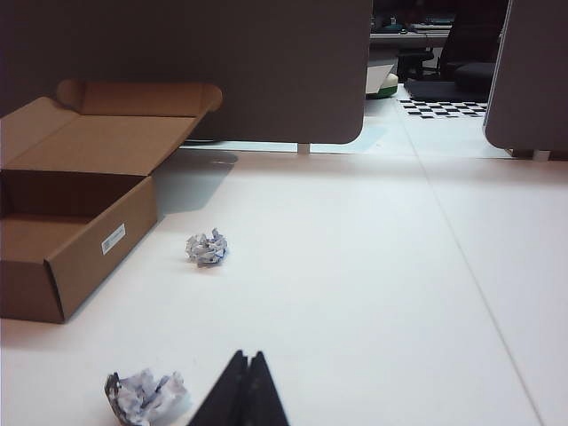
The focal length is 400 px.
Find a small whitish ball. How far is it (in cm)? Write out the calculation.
Pixel: (206, 248)
Edges: (187, 256), (226, 243)
Apparent size = √((226 - 187)² + (256 - 243)²) = 41 px
Physical size ≈ 4.3 cm
Distance from the camera = focal length × physical size / apparent size = 400 × 4.3 / 41 = 42.0 cm
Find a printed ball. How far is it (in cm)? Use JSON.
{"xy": [147, 396], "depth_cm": 26.1}
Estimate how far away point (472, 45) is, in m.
2.76
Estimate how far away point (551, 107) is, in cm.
64.1
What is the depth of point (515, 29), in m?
0.59
